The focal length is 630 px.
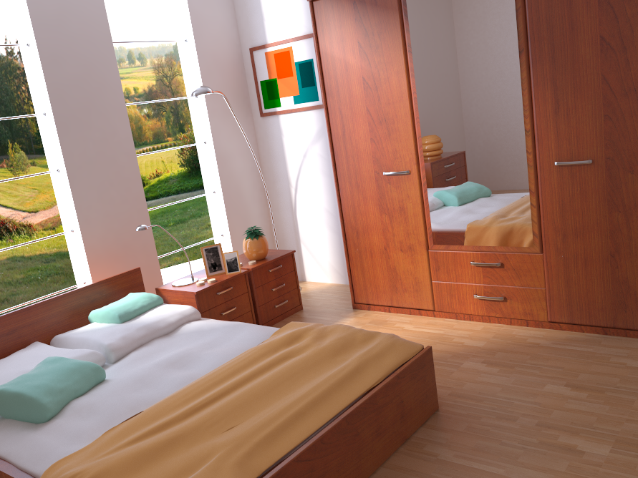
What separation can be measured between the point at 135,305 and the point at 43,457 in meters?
1.31

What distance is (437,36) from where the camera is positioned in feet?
11.2

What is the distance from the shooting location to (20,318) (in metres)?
3.31

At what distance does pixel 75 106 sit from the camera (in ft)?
12.5

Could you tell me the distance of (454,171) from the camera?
11.6 ft

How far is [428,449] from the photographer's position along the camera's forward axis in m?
2.48

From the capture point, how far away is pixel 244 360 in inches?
108

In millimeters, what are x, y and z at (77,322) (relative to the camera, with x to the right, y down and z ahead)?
(-1358, 470, 3568)

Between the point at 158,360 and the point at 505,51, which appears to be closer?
the point at 158,360

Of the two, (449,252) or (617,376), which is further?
(449,252)

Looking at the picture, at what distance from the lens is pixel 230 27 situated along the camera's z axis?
479cm

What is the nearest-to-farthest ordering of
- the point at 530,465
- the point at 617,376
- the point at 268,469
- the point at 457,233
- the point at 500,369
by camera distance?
the point at 268,469
the point at 530,465
the point at 617,376
the point at 500,369
the point at 457,233

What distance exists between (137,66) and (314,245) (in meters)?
2.70

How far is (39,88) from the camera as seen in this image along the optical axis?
3715mm

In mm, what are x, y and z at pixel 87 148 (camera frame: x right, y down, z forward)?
(-1411, -552, 3878)

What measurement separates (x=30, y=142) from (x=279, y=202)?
93.8 inches

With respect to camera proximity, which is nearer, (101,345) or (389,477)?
(389,477)

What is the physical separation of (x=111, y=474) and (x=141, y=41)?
10.2ft

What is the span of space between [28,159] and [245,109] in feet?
7.04

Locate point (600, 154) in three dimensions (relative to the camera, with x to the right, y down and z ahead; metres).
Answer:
(1.36, -0.41, 3.07)

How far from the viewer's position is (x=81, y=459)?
2.14 meters

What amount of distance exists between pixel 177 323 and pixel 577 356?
2.04m

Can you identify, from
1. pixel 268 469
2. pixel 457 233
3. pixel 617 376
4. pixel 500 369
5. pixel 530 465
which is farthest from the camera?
pixel 457 233
